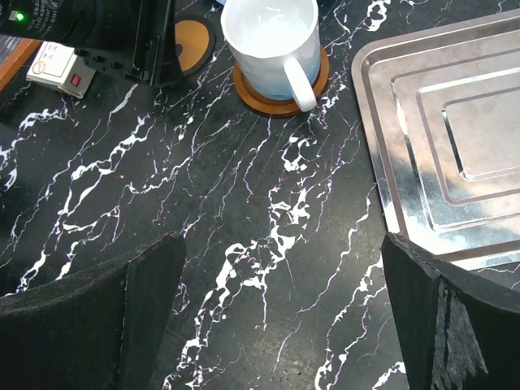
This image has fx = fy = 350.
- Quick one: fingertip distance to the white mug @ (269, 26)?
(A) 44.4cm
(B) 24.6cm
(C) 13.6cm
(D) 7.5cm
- (B)
